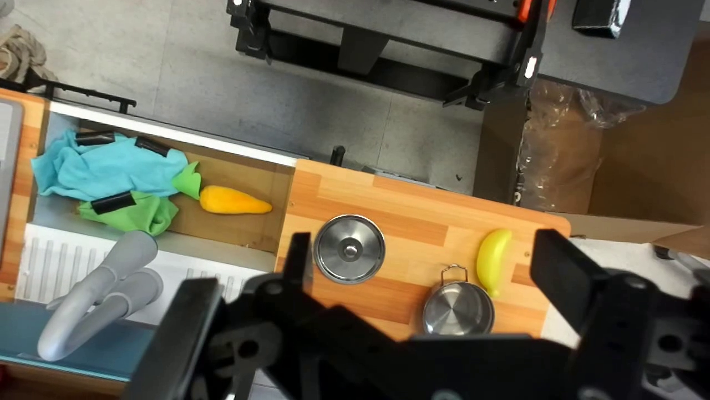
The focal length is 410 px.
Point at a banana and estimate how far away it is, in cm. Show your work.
Location: (492, 260)
Opposite edges: (485, 289), (498, 228)
Size in pixels = sqrt((498 - 485)^2 + (289 - 228)^2) = 62 px
Actual size: about 9.0 cm
Depth = focal length * actual size / size in pixels = 410 * 9.0 / 62 = 59.5 cm
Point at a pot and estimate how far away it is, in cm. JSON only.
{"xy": [459, 308], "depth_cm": 60.6}
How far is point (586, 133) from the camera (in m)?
1.156
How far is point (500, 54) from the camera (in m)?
0.426
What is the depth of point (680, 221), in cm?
91.6
